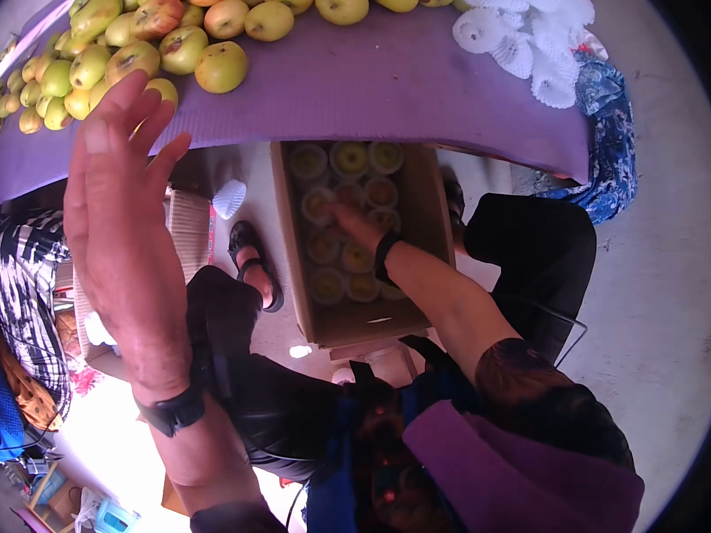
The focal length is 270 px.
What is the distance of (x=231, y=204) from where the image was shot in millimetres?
615

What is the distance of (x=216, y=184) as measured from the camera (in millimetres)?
638

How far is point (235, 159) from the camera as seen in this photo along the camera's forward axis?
64.5 centimetres

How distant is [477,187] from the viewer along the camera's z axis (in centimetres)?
75.6

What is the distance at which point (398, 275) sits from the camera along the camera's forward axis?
40.0 centimetres

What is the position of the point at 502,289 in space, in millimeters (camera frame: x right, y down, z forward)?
(230, 36, 381)

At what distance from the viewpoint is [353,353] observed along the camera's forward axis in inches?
27.70

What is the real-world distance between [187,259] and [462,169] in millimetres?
768

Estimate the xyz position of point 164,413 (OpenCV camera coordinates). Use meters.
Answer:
(-0.117, 0.095, 0.122)

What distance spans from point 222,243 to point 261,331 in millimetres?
255

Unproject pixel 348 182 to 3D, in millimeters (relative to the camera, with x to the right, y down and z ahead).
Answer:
(-13, -192, 603)

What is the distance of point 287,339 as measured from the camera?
698mm

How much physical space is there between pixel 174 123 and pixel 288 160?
33.5 cm

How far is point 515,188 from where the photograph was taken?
0.765m

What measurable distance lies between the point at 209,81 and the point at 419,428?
37.1cm

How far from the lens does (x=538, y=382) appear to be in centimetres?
16.7
